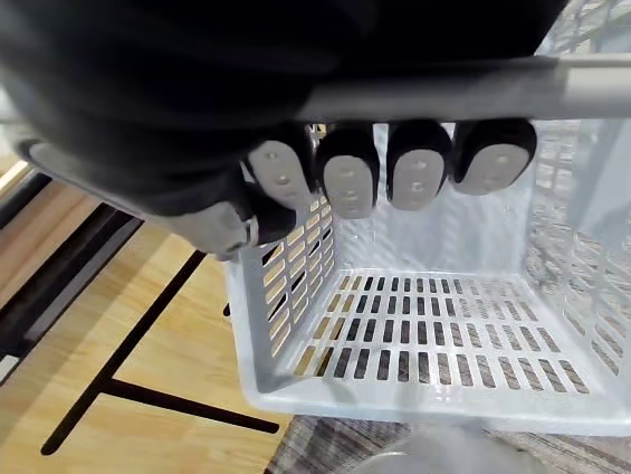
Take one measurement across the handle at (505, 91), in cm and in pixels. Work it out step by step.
Actual span: about 1.1 cm
Edge pixels: (505, 61), (505, 118)
Apparent span = 118 - 61 = 57 px
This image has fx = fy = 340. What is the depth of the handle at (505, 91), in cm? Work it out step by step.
Distance from the camera = focal length * actual span / apparent span = 340 * 1.1 / 57 = 6.6 cm
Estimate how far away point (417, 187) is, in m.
0.09
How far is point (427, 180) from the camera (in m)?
0.08
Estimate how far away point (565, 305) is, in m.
0.27
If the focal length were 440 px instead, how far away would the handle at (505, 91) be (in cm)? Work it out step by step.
Distance from the camera = focal length * actual span / apparent span = 440 * 1.1 / 57 = 8.5 cm
